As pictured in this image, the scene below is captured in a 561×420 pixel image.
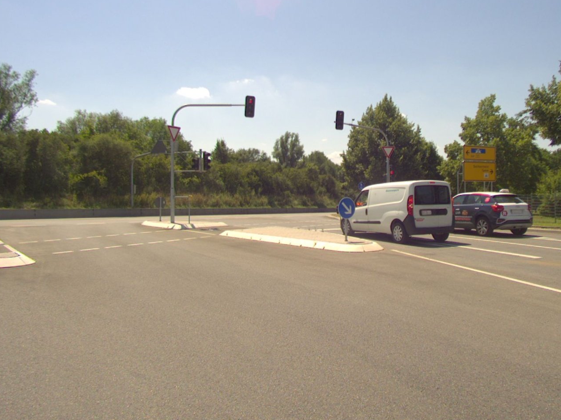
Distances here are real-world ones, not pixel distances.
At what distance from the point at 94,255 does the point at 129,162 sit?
38.1m

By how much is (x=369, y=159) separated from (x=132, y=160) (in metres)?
24.2

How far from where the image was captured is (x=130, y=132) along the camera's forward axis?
56237 mm

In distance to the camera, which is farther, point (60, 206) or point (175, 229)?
point (60, 206)

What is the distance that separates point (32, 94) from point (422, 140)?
137 feet

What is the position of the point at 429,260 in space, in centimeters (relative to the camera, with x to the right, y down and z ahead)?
(324, 106, 945)

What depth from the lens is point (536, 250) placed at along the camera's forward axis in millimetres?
10198

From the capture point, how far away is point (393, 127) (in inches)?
1579

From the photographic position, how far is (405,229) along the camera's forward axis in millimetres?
12654

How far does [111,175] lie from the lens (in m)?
47.1

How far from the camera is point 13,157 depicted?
3865 cm

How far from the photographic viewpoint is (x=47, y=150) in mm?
40411

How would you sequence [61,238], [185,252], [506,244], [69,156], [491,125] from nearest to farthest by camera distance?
[185,252] < [506,244] < [61,238] < [491,125] < [69,156]

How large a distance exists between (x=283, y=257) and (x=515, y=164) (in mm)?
21876

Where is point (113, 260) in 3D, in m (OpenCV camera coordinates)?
(-3.66, 1.06, 9.97)

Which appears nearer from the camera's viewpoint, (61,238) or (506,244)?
(506,244)

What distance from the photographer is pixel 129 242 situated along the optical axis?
13937 mm

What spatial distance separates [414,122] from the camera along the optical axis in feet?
136

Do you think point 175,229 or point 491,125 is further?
point 491,125

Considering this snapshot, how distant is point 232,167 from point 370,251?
2050 inches

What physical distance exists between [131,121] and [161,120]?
6760 millimetres

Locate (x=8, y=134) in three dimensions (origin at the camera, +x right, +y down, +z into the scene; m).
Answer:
(-23.97, -6.57, 40.22)

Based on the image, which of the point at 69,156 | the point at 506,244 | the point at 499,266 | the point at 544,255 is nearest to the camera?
the point at 499,266
